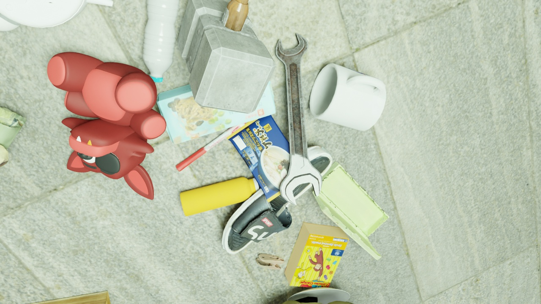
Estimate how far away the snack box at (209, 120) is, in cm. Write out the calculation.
Edges: (164, 118), (271, 86)
Actual size ≈ 17.7 cm
Size in the image = √((271 - 164)² + (118 - 86)²) = 112 px
Focal length ≈ 390 px
Distance = focal length × actual size / size in the image = 390 × 17.7 / 112 = 61.6 cm
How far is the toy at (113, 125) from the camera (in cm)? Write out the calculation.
Edges: (53, 56), (151, 199)
Actual size ≈ 24.9 cm
Size in the image = √((151 - 53)² + (199 - 56)²) = 173 px
Distance = focal length × actual size / size in the image = 390 × 24.9 / 173 = 56.1 cm
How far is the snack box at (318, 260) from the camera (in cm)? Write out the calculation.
Edges: (328, 225), (304, 287)
Actual size ≈ 13.5 cm
Size in the image = √((328 - 304)² + (287 - 225)²) = 66 px
Distance = focal length × actual size / size in the image = 390 × 13.5 / 66 = 79.8 cm
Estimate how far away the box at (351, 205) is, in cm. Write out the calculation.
Edges: (319, 192), (380, 256)
Actual size ≈ 17.0 cm
Size in the image = √((380 - 319)² + (256 - 192)²) = 88 px
Distance = focal length × actual size / size in the image = 390 × 17.0 / 88 = 75.3 cm
